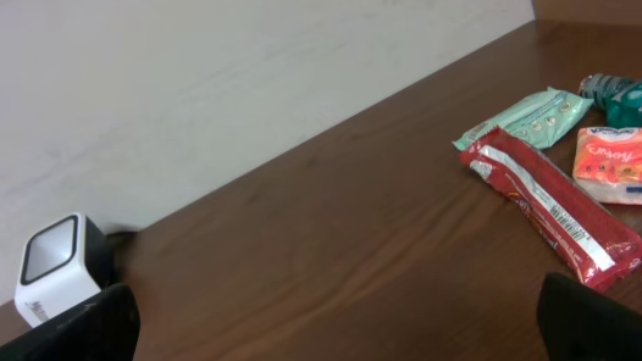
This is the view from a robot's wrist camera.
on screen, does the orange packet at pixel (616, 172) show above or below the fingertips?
Above.

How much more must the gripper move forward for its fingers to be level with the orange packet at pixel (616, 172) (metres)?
Approx. 0.181 m.

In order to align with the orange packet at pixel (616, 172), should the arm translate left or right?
Right!

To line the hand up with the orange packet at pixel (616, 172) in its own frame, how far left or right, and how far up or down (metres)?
0.201 m to the right, 0.044 m down.

